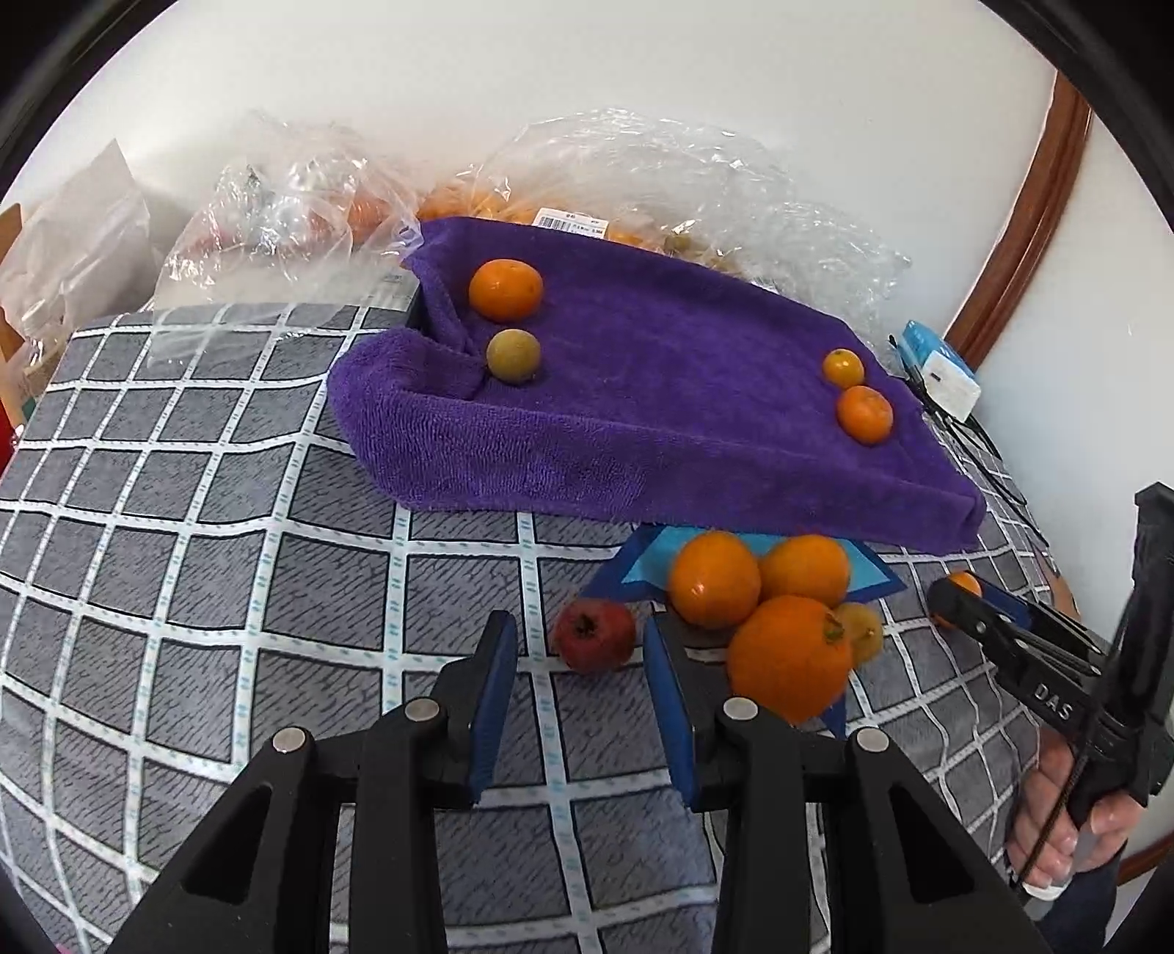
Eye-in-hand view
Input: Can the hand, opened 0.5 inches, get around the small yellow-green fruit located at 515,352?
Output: no
